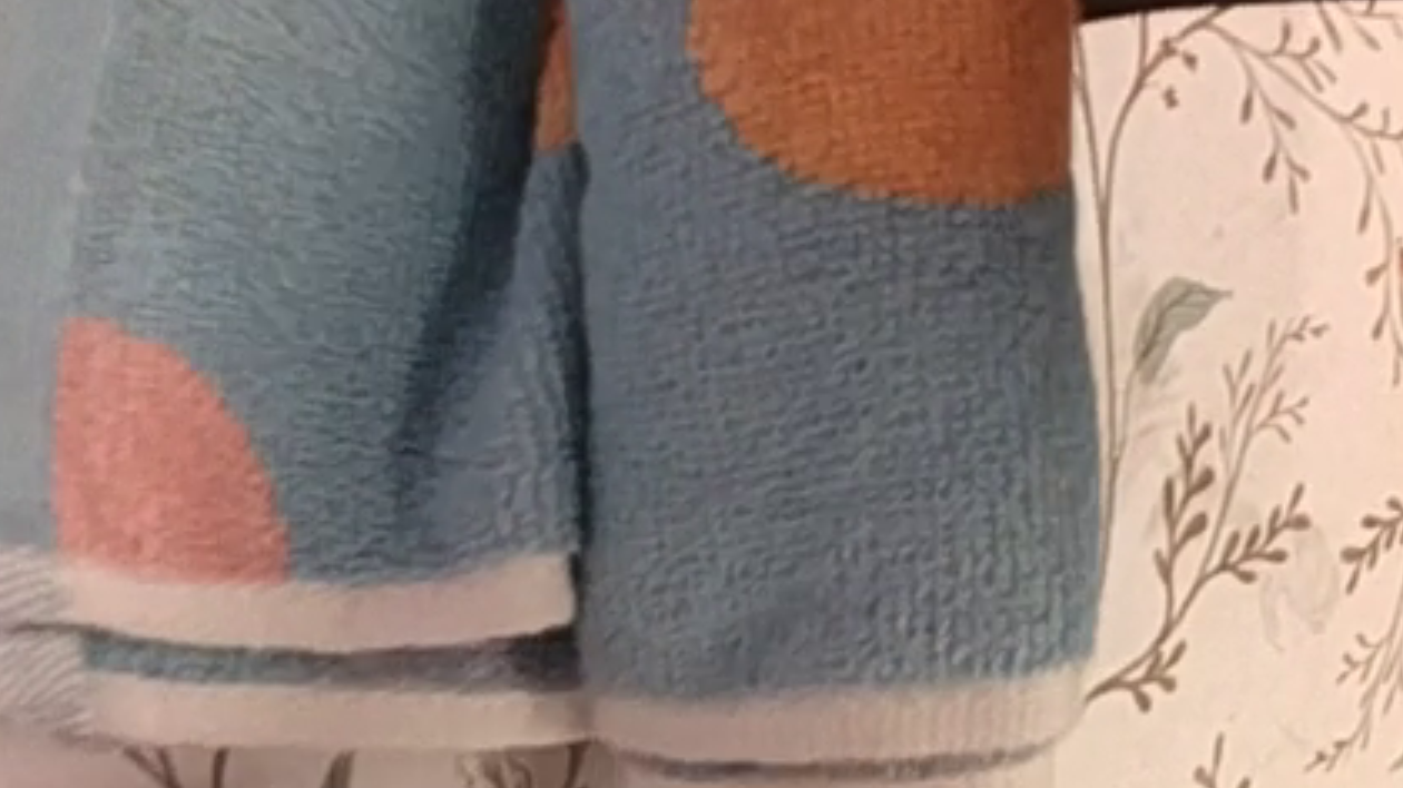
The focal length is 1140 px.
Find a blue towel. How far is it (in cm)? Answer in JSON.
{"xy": [840, 552], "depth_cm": 9.0}
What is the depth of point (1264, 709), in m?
0.165
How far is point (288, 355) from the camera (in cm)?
9.9
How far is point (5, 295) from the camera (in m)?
0.091
